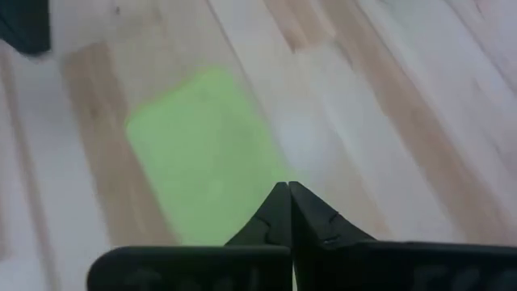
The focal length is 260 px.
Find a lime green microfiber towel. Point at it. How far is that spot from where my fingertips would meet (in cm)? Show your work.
Where the fingertips would meet: at (285, 191), depth ≈ 10.9 cm
Lime green microfiber towel: at (214, 166), depth ≈ 19.1 cm
Forward = object depth − fingertip depth = 19.1 − 10.9 = 8.2 cm
Right of the fingertips ≈ -4.3 cm
Down from the fingertips ≈ -0.4 cm
Distance = √(forward² + right² + down²) = √(8.2² + (-4.3)² + (-0.4)²) = 9.3 cm
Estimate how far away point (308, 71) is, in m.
0.215
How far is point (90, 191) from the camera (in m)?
0.183
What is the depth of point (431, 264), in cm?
3.5
